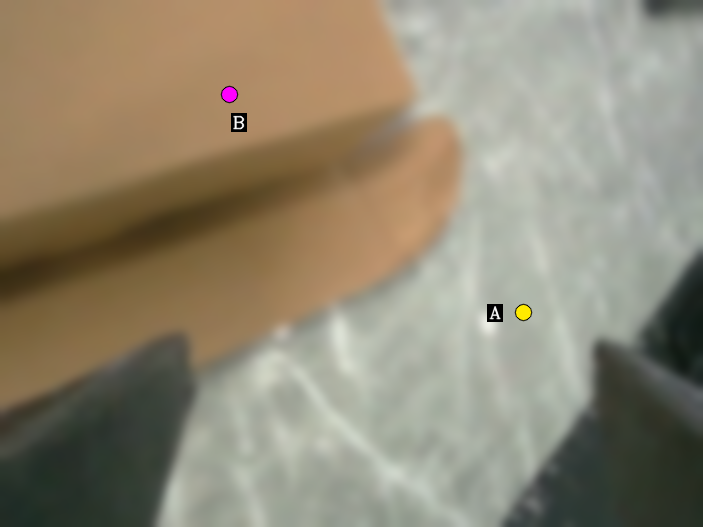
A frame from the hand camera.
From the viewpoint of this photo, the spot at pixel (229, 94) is 220 mm away.
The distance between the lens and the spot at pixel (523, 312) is 350 mm.
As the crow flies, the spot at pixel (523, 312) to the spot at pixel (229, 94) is 194 mm.
